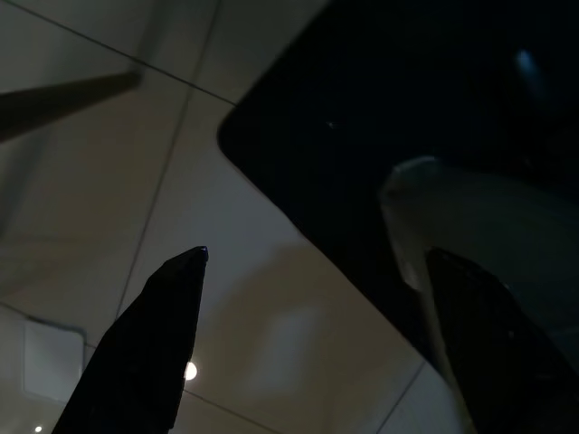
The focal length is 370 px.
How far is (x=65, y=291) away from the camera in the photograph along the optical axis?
0.846 m

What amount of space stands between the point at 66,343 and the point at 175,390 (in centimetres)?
97.6

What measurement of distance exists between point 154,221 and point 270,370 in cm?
41.5

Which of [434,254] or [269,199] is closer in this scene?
[434,254]

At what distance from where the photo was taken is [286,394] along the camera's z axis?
0.841 metres

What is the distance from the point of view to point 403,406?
801 mm

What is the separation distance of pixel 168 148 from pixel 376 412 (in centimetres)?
71.9

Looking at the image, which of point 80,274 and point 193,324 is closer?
point 193,324

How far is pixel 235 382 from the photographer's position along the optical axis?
0.848 meters

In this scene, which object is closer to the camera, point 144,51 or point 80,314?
point 144,51

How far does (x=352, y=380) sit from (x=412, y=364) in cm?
13.3

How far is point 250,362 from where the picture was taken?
0.832 m

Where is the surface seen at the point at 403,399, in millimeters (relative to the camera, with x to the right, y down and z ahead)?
(239, 402, 796)

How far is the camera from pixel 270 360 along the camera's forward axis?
2.702ft

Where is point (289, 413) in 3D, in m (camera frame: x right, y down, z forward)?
(-0.008, 0.463, 0.850)

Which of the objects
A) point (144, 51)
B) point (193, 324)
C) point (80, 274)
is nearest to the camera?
point (193, 324)

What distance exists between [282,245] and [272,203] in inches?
3.40

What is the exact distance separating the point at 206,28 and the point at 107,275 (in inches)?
22.25

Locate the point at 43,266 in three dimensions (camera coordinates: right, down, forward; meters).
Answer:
(-0.566, 0.122, 0.840)

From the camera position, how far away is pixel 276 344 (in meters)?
0.812

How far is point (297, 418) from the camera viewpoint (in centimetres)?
84.9

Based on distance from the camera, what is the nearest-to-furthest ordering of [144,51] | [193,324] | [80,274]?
[193,324]
[144,51]
[80,274]

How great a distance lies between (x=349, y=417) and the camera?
0.832 meters
